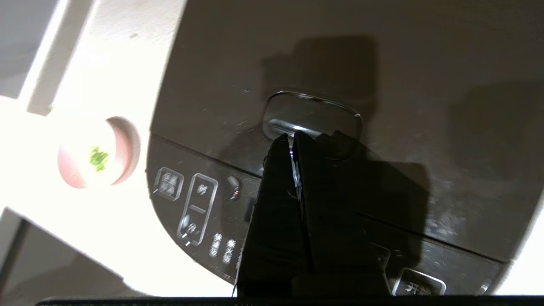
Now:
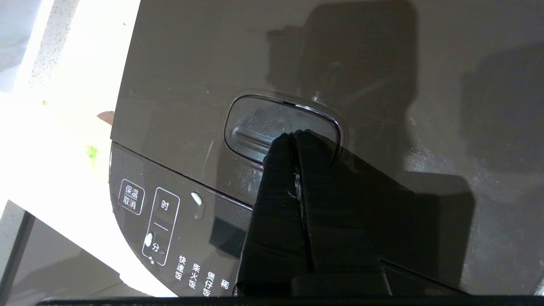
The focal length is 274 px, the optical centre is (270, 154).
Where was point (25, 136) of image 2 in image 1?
[27, 142]
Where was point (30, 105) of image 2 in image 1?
[35, 111]
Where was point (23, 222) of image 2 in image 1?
[18, 229]
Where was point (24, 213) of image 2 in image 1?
[20, 221]
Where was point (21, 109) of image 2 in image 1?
[27, 114]
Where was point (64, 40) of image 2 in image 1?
[71, 49]
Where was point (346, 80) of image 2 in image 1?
[354, 84]
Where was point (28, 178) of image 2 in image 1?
[30, 183]
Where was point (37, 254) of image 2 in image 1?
[31, 262]
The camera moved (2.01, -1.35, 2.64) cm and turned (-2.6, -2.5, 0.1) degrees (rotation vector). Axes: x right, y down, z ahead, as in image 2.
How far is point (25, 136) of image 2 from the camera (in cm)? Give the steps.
Match in image 1: (27, 142)
Lens distortion: small
Without the rotation = (27, 142) rotated by (2.6, 2.5, -0.1) degrees = (47, 131)
Parallax in x = 47 − 25 = 22 px
Pixels from centre = 47 − 270 = -223 px
Depth = (focal length × move right − pixels from centre × move ahead) / parallax = (274 × 2.01 − (-223) × 2.64) / 22 = (550.74 − (-588.72)) / 22 = 1139.46 / 22 = 51.8 cm
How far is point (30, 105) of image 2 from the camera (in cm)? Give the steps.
Match in image 1: (35, 111)
Lens distortion: small
Without the rotation = (35, 111) rotated by (2.6, 2.5, -0.1) degrees = (53, 100)
Parallax in x = 53 − 30 = 23 px
Pixels from centre = 53 − 270 = -217 px
Depth = (focal length × move right − pixels from centre × move ahead) / parallax = (274 × 2.01 − (-217) × 2.64) / 23 = (550.74 − (-572.88)) / 23 = 1123.62 / 23 = 48.9 cm
